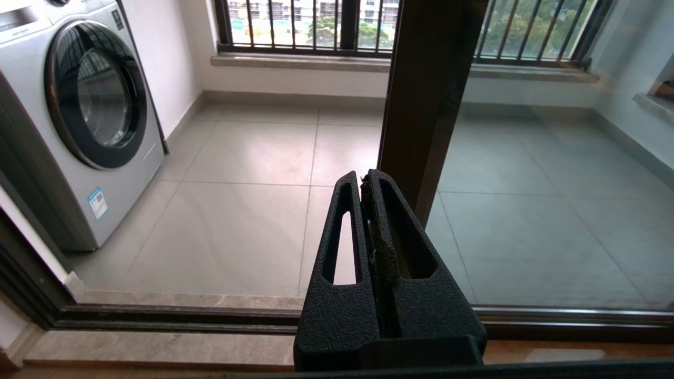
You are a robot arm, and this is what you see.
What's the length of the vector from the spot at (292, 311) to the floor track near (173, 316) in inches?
I'd say 14.5 inches.
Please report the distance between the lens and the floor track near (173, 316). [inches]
40.9 inches from the camera.
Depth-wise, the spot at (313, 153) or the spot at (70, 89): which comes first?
The spot at (70, 89) is the nearer one.
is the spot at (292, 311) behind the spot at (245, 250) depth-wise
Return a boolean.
False
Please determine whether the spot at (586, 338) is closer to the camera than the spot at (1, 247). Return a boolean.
False
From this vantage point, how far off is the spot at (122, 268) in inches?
Close to 47.6 inches.
